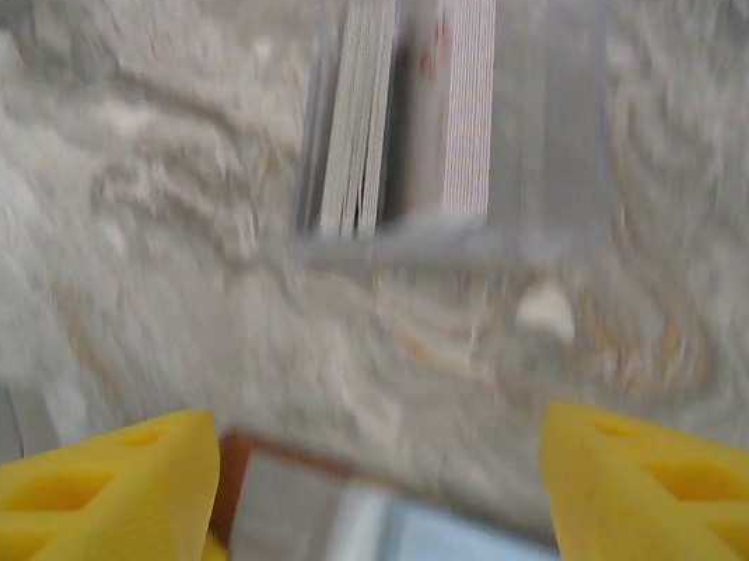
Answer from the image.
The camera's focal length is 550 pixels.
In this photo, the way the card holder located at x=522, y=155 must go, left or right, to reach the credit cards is left.
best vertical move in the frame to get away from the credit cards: down
